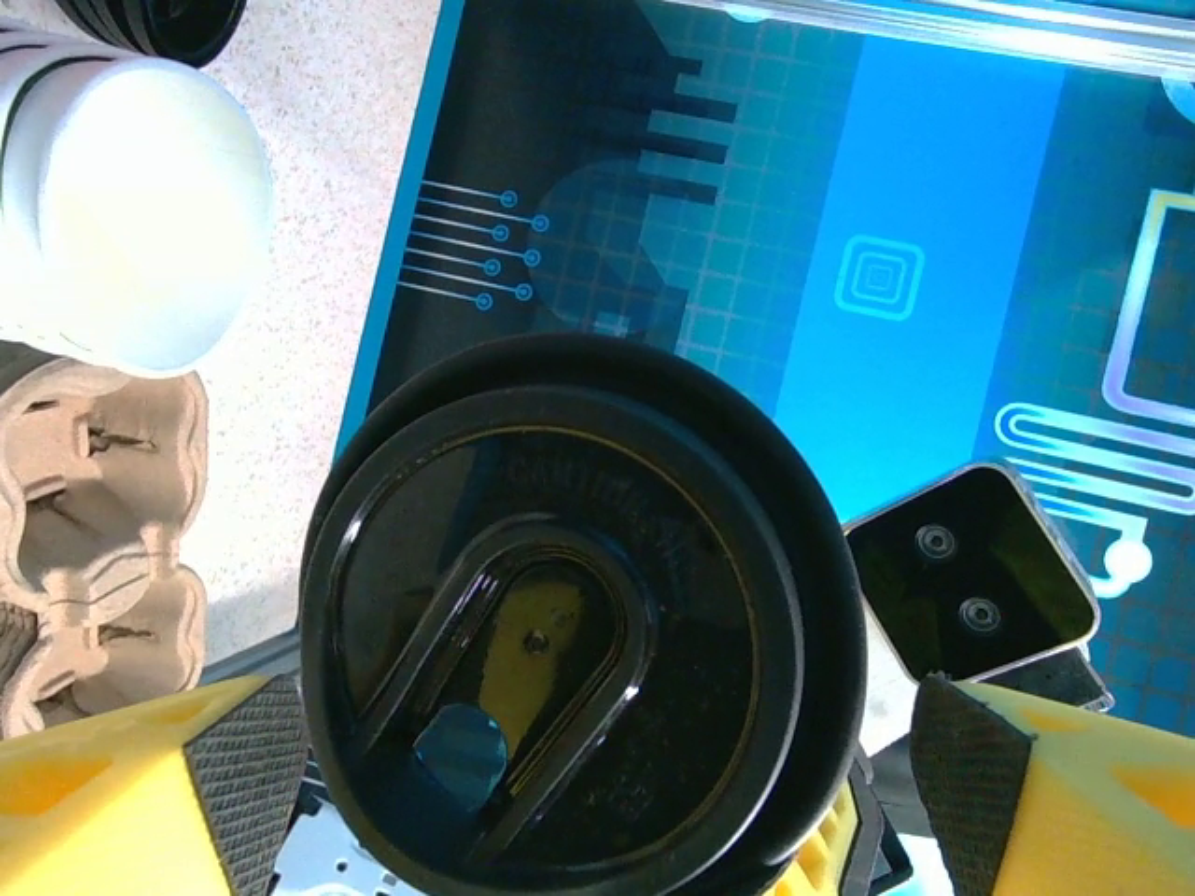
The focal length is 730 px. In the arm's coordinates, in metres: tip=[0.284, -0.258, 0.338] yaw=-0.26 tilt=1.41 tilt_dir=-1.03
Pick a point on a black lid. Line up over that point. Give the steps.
Black lid: at (579, 635)
Going straight down, the gripper lands at: (607, 713)
Error right in the image: about 0.009 m, ignoring height (the point only appears left of the landing spot because of the viewpoint)
Error up in the image: about -0.002 m
Image right, in the arm's axes = (cos(yaw), sin(yaw)) = (cos(-0.26), sin(-0.26)) = (0.966, -0.257)
Image up, in the arm's axes = (-sin(yaw), cos(yaw)) = (0.257, 0.966)
Move = error right * image right + error up * image up = 0.009 * (0.966, -0.257) + (-0.002) * (0.257, 0.966) = (0.008, -0.004) m
New position = tip + move = (0.284, -0.258) + (0.008, -0.004) = (0.292, -0.262) m
Length of the move = sqrt(0.008^2 + (-0.004)^2) = 0.009 m
Lined up before the move (within 0.02 m)? 0.009 < 0.02, so yes
